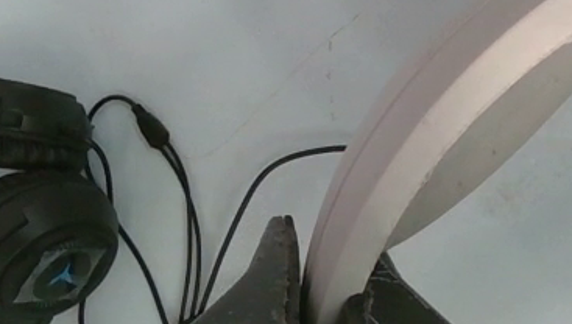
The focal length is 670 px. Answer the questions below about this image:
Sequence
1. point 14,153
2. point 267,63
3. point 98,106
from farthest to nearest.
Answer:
point 98,106
point 267,63
point 14,153

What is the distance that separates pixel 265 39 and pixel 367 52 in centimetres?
7.1

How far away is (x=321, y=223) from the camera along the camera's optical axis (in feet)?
0.353

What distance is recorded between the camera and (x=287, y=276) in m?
0.107

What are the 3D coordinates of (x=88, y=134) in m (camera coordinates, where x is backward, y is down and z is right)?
(-0.452, -0.018, -0.129)

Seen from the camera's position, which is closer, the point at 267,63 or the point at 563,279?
the point at 563,279

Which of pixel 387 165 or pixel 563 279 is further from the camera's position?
pixel 563 279

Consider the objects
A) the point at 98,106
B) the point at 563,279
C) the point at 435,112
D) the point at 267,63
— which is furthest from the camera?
the point at 98,106

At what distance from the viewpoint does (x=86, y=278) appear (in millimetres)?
435

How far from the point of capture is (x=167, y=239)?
45.9cm

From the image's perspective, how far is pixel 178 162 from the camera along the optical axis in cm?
45.7

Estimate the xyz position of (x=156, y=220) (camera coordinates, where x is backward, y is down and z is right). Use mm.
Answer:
(-464, 39, -87)

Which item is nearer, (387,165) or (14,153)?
(387,165)

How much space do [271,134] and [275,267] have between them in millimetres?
325

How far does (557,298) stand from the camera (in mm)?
356

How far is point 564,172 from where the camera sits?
360 mm

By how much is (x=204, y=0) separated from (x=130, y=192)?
0.466 feet

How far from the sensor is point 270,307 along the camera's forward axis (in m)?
0.094

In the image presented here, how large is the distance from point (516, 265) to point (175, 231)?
222 mm

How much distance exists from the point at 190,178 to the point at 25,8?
0.662 ft

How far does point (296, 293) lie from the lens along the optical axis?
0.335 ft

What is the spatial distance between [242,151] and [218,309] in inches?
13.70

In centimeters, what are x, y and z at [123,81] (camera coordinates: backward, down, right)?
(-48.6, -5.7, -11.4)
